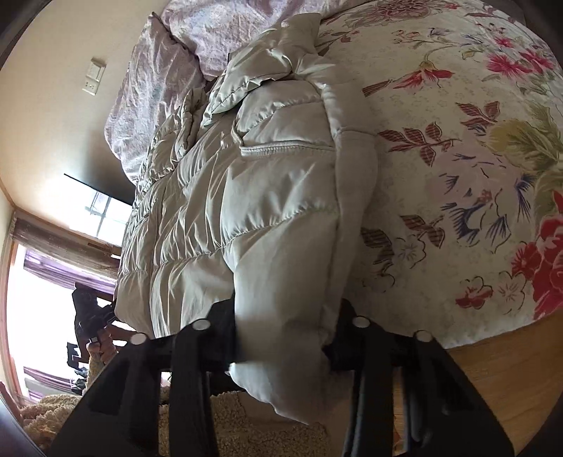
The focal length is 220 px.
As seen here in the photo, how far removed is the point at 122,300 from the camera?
10.97 inches

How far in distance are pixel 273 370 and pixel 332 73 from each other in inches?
7.65

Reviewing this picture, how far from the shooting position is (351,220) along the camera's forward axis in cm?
9.0

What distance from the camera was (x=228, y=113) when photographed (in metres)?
0.236

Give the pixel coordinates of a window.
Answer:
[105,218]

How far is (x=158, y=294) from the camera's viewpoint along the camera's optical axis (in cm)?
20.3

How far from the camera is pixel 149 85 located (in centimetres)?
44.0

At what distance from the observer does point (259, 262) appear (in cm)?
8.8

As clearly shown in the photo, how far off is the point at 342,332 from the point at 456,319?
2.30 inches

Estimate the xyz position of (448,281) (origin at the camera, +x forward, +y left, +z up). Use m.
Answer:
(0.079, -0.080, -0.026)

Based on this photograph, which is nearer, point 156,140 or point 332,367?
point 332,367

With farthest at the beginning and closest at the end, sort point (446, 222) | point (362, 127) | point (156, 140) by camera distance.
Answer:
1. point (156, 140)
2. point (362, 127)
3. point (446, 222)

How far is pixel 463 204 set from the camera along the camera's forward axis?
0.272 feet

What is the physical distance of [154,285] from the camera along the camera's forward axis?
21.7cm

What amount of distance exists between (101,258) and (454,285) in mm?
3513

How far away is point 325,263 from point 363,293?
42 millimetres

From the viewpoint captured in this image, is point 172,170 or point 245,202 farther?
point 172,170

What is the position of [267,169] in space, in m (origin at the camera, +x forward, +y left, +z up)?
(0.118, 0.008, 0.033)
